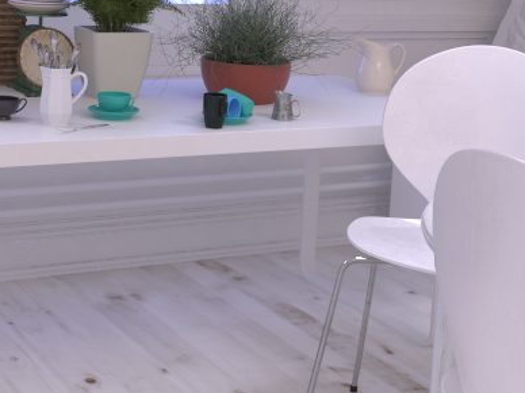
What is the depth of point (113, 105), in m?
2.77
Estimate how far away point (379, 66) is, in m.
3.33
